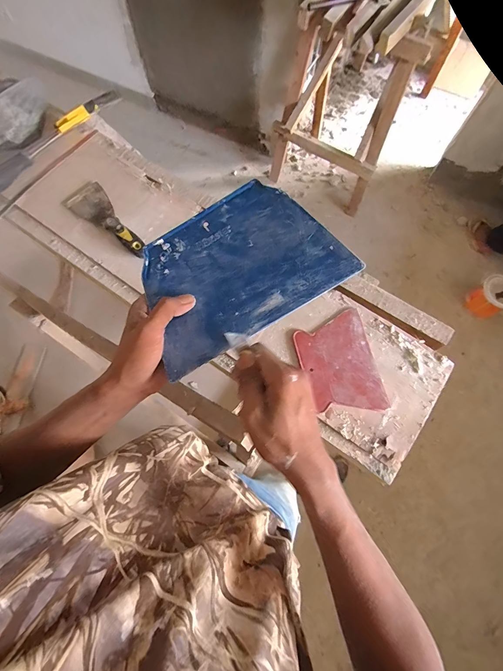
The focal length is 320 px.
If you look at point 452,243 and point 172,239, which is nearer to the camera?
point 172,239

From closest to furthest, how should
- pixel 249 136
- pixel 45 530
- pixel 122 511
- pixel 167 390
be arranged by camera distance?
pixel 45 530 < pixel 122 511 < pixel 167 390 < pixel 249 136

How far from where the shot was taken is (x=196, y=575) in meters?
0.262

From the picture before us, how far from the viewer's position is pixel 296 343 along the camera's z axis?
52.5cm

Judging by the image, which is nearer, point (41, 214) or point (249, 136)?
point (41, 214)

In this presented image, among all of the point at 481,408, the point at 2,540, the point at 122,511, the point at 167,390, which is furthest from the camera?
the point at 481,408

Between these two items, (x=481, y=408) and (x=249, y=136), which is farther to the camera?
(x=249, y=136)

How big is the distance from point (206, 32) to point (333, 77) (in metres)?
1.001

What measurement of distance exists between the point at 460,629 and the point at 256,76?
2.573 m

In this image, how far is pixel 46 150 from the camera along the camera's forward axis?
639mm

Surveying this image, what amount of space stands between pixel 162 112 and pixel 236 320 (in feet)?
7.053

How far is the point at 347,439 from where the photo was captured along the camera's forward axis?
0.485 m

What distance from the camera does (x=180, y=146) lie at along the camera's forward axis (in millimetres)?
1923

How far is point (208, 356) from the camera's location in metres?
0.315

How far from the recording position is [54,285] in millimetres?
1702

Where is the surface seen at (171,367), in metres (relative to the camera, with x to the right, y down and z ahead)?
(-0.080, 0.032, 0.315)

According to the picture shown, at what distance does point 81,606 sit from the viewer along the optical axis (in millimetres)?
205

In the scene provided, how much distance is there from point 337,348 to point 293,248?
0.250 meters

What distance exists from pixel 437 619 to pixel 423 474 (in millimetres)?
538

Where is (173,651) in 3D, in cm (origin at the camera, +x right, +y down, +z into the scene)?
(-4.9, 19.8, 19.8)

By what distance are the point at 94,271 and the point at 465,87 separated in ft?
8.706

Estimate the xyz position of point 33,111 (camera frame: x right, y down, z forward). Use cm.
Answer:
(-43.1, -44.3, 62.5)

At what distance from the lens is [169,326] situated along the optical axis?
1.064 feet
